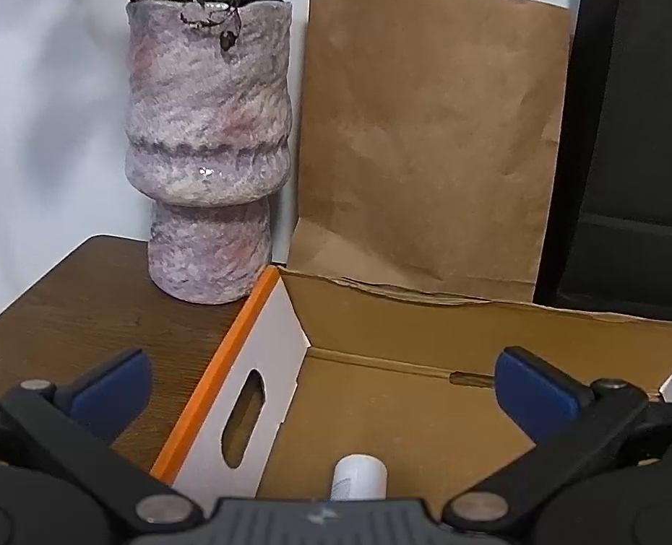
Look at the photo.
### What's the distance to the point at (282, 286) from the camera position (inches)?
14.0

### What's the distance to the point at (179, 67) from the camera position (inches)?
12.9

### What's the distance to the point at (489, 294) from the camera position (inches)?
16.2

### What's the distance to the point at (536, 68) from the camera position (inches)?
13.9

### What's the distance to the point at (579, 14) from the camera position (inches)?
14.2

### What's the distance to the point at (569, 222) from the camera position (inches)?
14.5

